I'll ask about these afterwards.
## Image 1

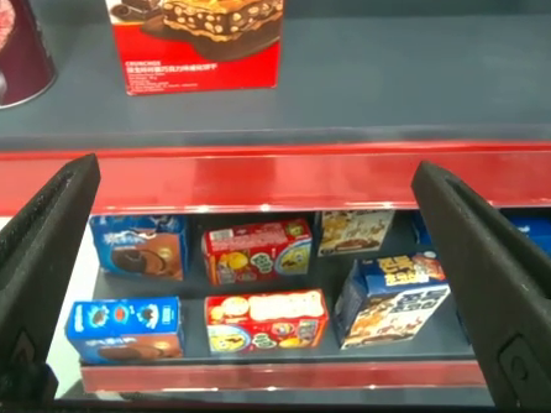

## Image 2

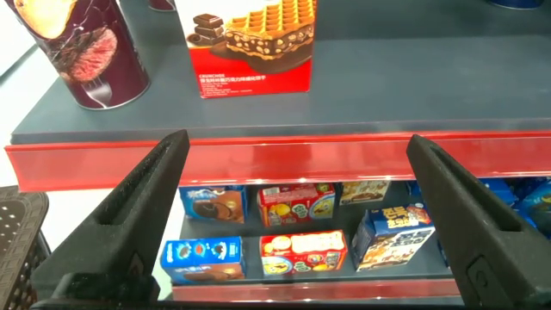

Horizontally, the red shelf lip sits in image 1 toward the left.
